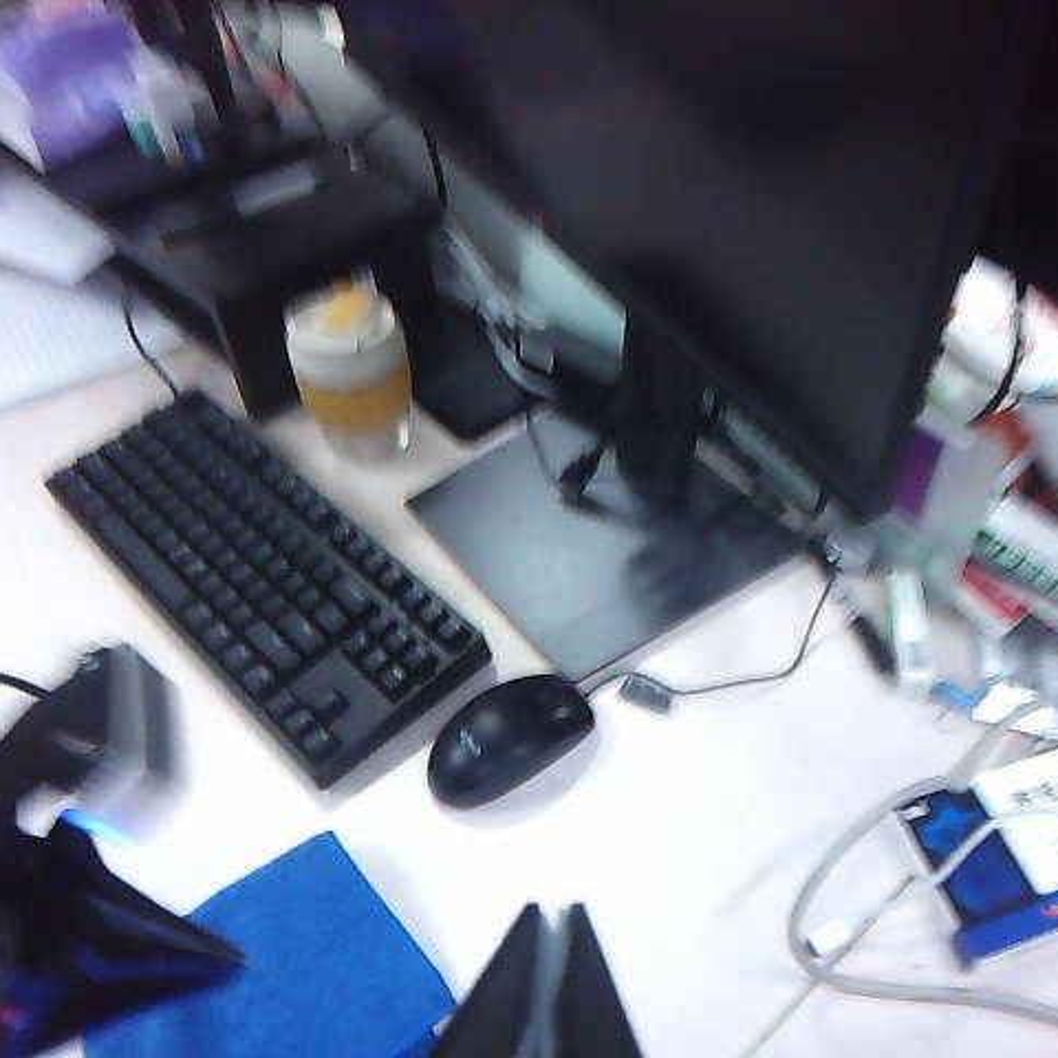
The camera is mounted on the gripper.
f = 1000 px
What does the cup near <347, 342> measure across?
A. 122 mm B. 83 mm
B
